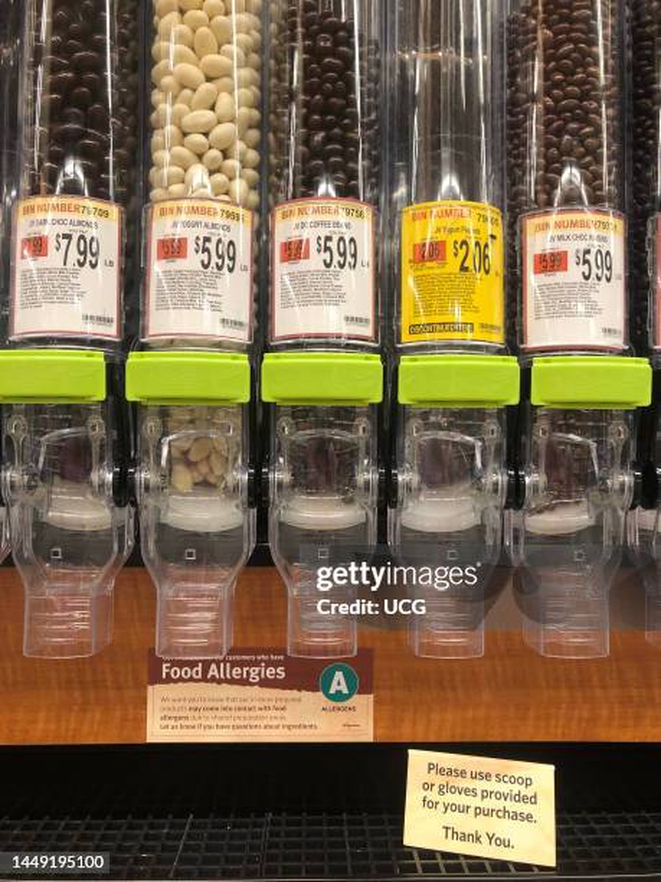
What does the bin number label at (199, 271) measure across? 0.09 m
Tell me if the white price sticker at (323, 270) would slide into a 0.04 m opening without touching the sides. no
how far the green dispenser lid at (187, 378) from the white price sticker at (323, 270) 0.16 m
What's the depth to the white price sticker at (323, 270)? 1.21 m
